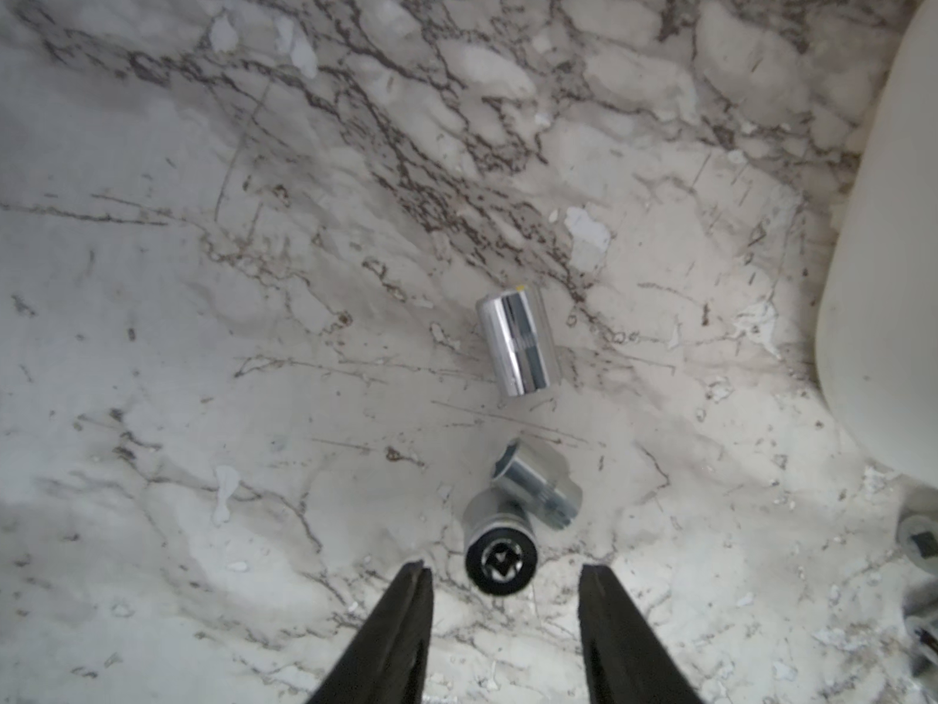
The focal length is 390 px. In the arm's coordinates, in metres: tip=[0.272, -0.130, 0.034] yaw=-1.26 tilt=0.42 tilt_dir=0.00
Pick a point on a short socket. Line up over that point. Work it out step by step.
Short socket: at (500, 548)
Where the gripper would land: (500, 565)
Error right in the picture ~ 0.000 m
Error up in the picture ~ 0.004 m
Picture right, in the arm's axes = (cos(yaw), sin(yaw)) = (cos(-1.26), sin(-1.26)) = (0.306, -0.952)
Picture up, in the arm's axes = (-sin(yaw), cos(yaw)) = (0.952, 0.306)
Move = error right * picture right + error up * picture up = 0.000 * (0.306, -0.952) + 0.004 * (0.952, 0.306) = (0.004, 0.001) m
Target = tip + move = (0.272, -0.130) + (0.004, 0.001) = (0.276, -0.129) m
Length of the move = sqrt(0.004**2 + 0.001**2) = 0.004 m
Already lined up (within 0.02 m)? 0.004 < 0.02, so yes
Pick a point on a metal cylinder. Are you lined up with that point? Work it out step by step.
Metal cylinder: at (531, 467)
Where the gripper would land: (500, 565)
Error right in the picture ~ 0.010 m
Error up in the picture ~ 0.021 m
Picture right, in the arm's axes = (cos(yaw), sin(yaw)) = (cos(-1.26), sin(-1.26)) = (0.306, -0.952)
Picture up, in the arm's axes = (-sin(yaw), cos(yaw)) = (0.952, 0.306)
Move = error right * picture right + error up * picture up = 0.010 * (0.306, -0.952) + 0.021 * (0.952, 0.306) = (0.023, -0.003) m
Target = tip + move = (0.272, -0.130) + (0.023, -0.003) = (0.295, -0.133) m
Length of the move = sqrt(0.023**2 + (-0.003)**2) = 0.023 m
Lined up (within 0.02 m)? 0.023 >= 0.02, so no
